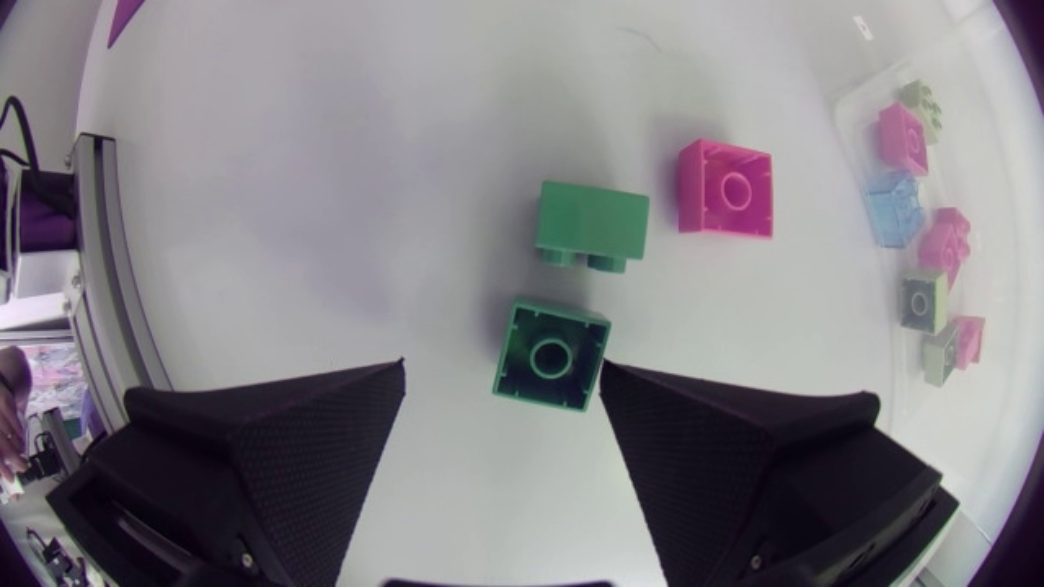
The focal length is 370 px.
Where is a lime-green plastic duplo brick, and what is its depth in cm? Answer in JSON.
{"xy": [592, 222], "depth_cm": 10.1}
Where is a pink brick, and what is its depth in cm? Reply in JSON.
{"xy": [723, 170], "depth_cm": 11.0}
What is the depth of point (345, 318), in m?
0.139
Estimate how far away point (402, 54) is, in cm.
13.0
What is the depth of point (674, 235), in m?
0.130
